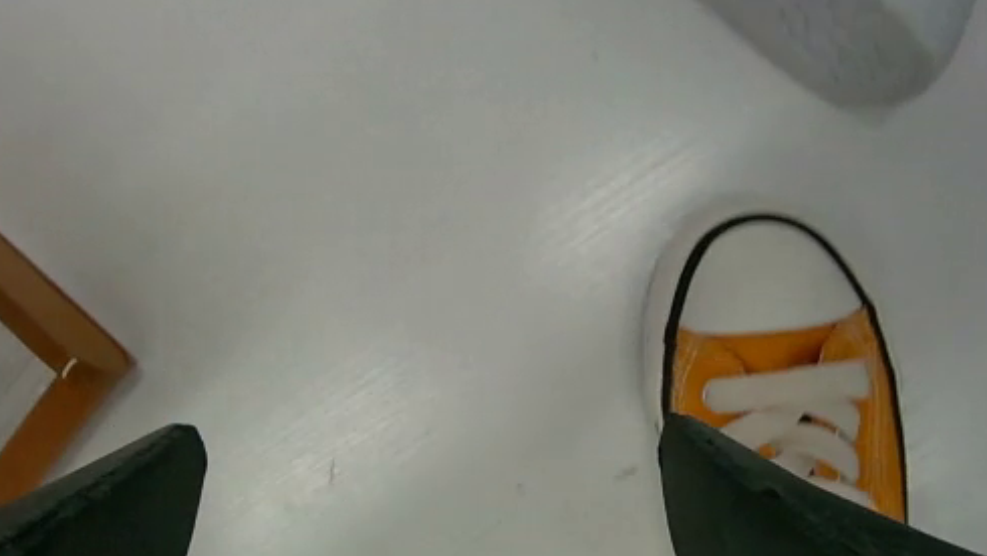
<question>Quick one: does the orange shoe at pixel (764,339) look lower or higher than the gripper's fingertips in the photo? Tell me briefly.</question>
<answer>In the photo, the orange shoe at pixel (764,339) appears higher than the gripper's fingertips.</answer>
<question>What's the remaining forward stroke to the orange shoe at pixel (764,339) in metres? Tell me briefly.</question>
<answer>It's 0.093m.</answer>
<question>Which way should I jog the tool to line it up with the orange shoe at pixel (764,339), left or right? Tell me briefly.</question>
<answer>My answer: right.</answer>
